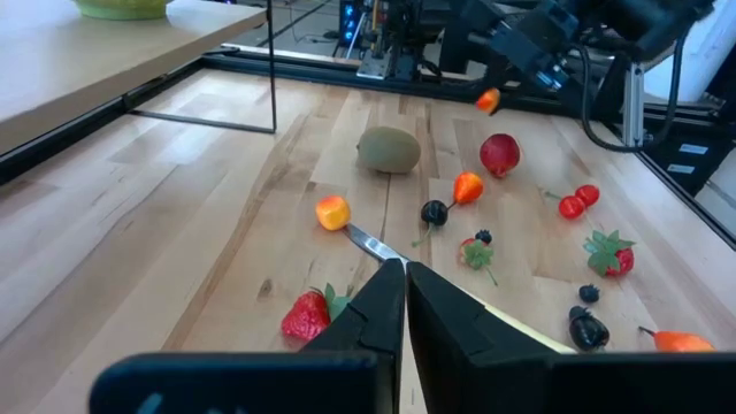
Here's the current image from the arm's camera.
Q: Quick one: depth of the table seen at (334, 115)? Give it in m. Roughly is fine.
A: About 0.56 m
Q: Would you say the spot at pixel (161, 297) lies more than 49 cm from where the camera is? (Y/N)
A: N
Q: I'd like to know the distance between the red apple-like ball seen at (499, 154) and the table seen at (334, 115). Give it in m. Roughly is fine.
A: About 0.25 m
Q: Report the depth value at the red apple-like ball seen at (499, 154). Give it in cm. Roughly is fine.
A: About 44 cm
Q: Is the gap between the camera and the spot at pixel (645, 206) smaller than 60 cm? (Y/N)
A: Y
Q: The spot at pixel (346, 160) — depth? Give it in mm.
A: About 451 mm
